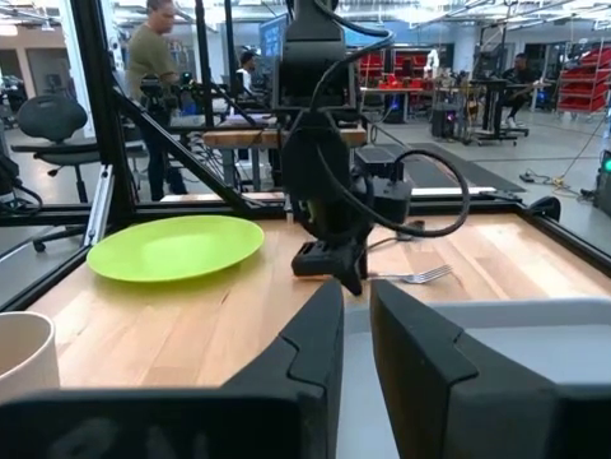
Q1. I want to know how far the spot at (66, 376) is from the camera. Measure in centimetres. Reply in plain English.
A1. The camera is 37.4 centimetres from the spot at (66, 376).

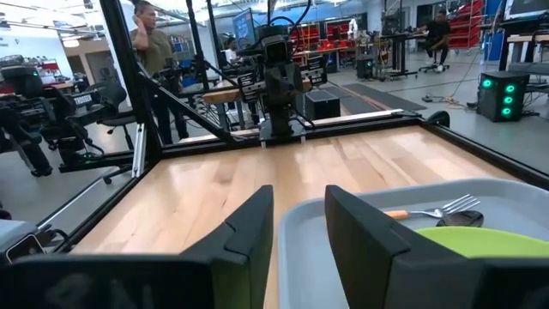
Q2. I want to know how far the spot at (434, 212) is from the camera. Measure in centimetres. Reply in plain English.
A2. The camera is 38.1 centimetres from the spot at (434, 212).

